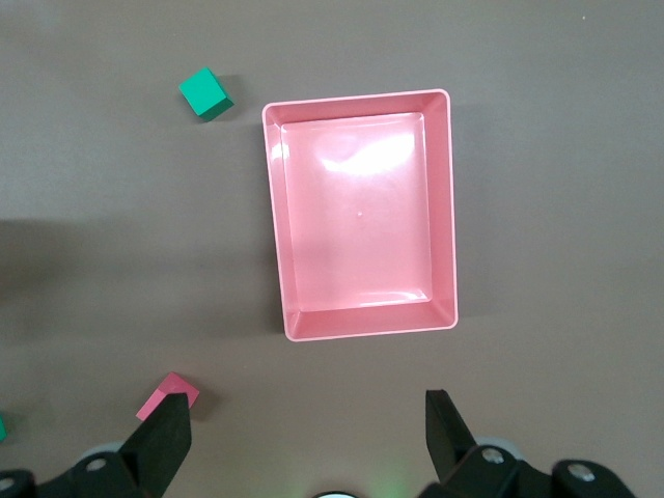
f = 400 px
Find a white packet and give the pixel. I can't tell, because I don't see any white packet.
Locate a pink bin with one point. (447, 208)
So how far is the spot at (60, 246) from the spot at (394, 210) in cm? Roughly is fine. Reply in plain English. Measured in 3D, the distance from the spot at (60, 246) to the spot at (394, 210) is 54 cm.
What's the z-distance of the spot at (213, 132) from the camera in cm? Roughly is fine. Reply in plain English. The spot at (213, 132) lies at roughly 61 cm from the camera.
